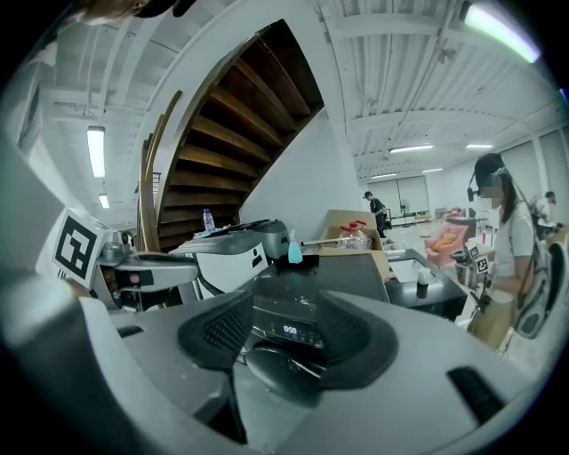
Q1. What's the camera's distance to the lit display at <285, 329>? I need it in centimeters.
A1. 35.7 centimeters

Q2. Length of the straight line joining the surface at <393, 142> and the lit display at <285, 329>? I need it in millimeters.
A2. 4226 millimeters

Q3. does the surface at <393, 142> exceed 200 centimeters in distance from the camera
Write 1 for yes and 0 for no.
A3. 1

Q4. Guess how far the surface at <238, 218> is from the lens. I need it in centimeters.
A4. 225.8 centimeters

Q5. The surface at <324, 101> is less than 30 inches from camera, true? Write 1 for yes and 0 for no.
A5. 0

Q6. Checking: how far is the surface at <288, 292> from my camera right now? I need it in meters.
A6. 0.485 meters

